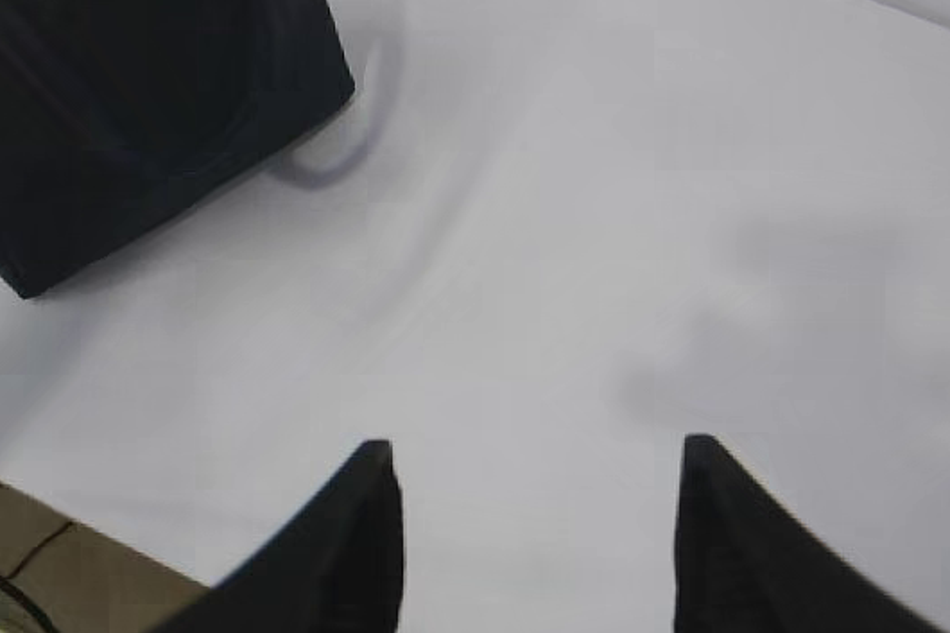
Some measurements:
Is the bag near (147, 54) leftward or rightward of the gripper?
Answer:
Relative to the end effector, the bag near (147, 54) falls on the left.
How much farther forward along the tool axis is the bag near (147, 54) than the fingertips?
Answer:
Along where the gripper points, the separation between its tips and the bag near (147, 54) is 13.4 inches.
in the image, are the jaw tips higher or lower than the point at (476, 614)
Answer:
The jaw tips are higher in the image.
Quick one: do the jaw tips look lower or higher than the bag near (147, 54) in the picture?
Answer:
The jaw tips are lower in the picture.
